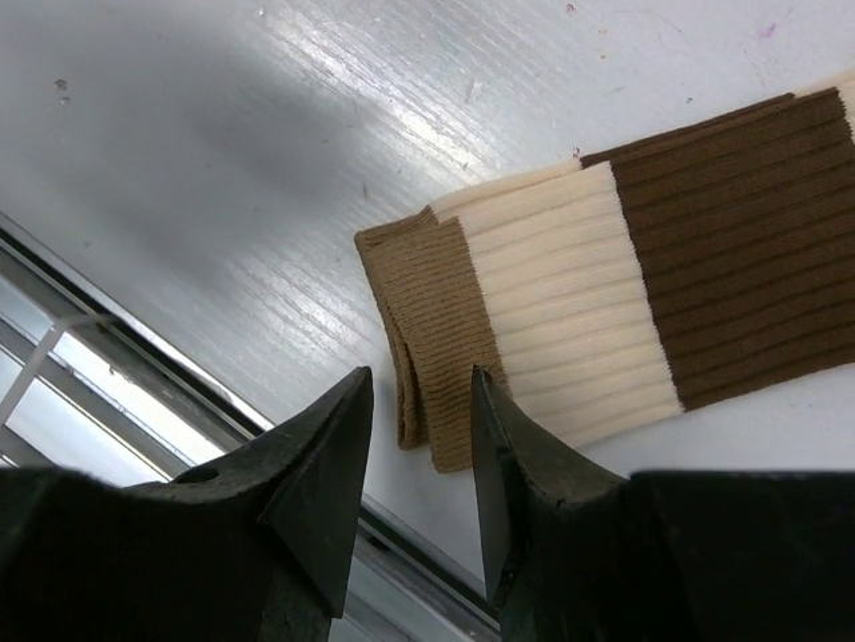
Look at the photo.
Would you say the rail near <92, 388> sits to the right of the claw? Format: JSON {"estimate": false}
Please say which is farther from the gripper's fingertips: the cuff near <428, 301> or the socks near <575, 309>. Format: JSON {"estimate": "socks"}
